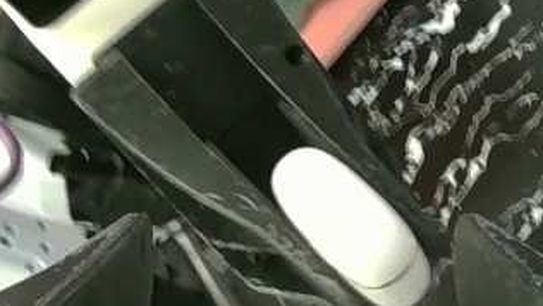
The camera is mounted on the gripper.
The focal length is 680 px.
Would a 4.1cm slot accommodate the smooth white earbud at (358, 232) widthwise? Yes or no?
Yes.

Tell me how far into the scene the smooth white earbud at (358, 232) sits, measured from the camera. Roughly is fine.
18cm.

